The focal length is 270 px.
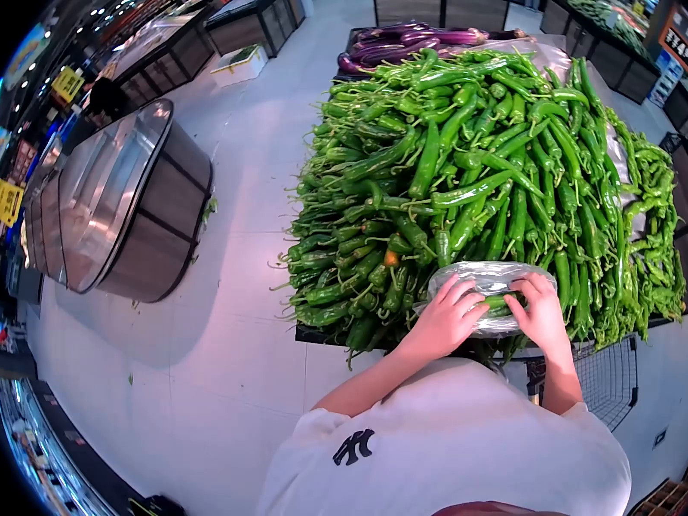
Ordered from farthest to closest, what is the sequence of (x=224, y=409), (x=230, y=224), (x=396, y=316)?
(x=230, y=224) > (x=224, y=409) > (x=396, y=316)

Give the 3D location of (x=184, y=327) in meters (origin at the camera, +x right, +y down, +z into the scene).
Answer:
(-1.196, 0.513, 1.667)

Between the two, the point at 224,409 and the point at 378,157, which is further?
the point at 224,409

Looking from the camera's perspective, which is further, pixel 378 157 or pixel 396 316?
pixel 396 316

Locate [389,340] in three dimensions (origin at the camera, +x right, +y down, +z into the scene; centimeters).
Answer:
(10.3, 18.8, 57.9)

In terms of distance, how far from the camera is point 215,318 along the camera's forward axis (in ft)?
5.383

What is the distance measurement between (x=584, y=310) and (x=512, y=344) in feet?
0.681

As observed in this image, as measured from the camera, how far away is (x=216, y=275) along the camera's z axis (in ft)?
5.762

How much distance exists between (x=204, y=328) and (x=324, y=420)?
63.40 inches

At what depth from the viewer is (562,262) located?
437 mm

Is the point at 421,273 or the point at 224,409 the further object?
the point at 224,409

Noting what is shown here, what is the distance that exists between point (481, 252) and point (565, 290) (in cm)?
22.4

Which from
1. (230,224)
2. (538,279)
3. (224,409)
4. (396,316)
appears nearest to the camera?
(538,279)

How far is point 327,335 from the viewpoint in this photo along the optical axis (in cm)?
63.1

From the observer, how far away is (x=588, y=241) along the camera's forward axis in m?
0.383

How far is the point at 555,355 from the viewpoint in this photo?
0.300 metres

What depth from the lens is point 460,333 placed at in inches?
14.14

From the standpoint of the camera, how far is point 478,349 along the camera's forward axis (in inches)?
19.62

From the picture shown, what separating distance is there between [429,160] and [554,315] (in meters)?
0.363

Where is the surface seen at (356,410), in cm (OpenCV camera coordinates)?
(1.6, 24.5, 37.5)

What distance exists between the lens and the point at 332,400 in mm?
404

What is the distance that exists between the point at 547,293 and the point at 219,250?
196.9 cm

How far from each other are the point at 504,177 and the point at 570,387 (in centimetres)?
40.2
